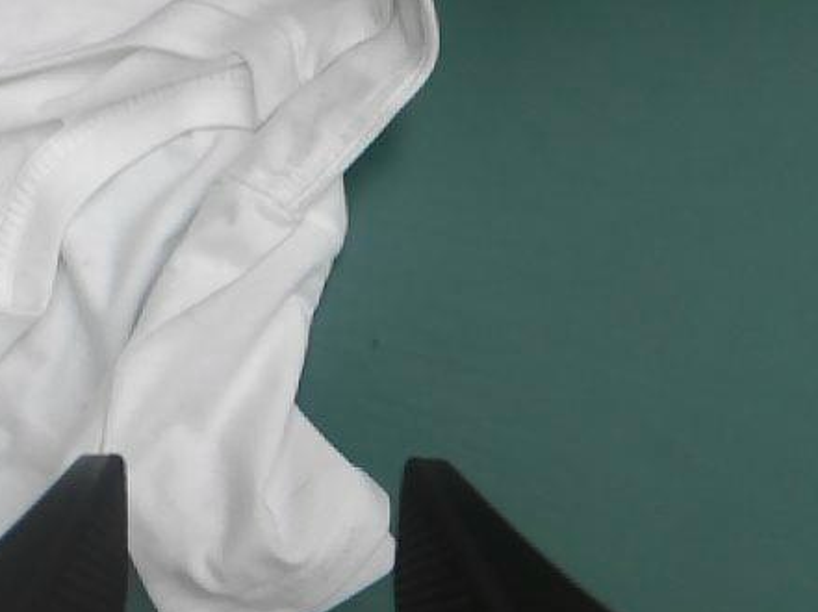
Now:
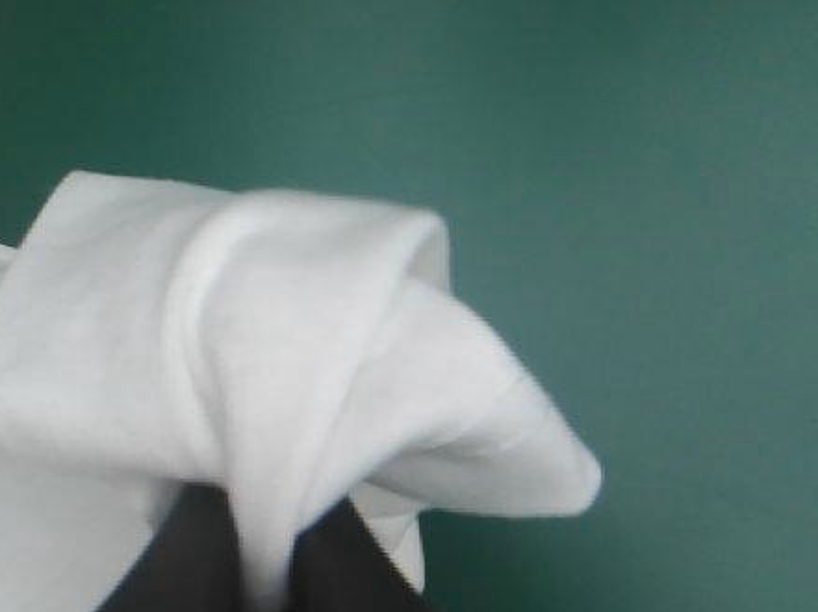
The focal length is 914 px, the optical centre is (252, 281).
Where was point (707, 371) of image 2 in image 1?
[603, 64]
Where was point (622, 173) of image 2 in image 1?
out of view
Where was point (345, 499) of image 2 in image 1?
on the gripper
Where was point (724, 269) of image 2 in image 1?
[621, 11]
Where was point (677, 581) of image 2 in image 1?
[569, 169]
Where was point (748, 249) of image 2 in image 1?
[636, 2]
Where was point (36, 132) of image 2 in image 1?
out of view
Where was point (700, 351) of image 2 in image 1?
[601, 52]
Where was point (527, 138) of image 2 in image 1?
out of view
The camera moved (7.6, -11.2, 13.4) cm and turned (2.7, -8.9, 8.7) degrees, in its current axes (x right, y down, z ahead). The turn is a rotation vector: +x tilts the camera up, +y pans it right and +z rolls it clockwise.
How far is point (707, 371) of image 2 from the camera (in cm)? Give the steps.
In image 1: (603, 64)
Lens distortion: small
Without the rotation = (603, 64) rotated by (-2.7, 8.9, -8.7) degrees = (734, 30)
Shift in y = 30 - 371 = -341 px
Pixels from centre = 30 - 281 = -251 px
Depth = (focal length * move down - pixels from centre * move ahead) / shift = (914 * (-11.2) - (-251) * 13.4) / (-341) = (-10236.8 - (-3363.4)) / (-341) = -6873.4 / (-341) = 20.2 cm
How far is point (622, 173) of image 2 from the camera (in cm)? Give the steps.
In image 1: out of view, so can't triangulate
Depth by eye ≈ 21.9 cm
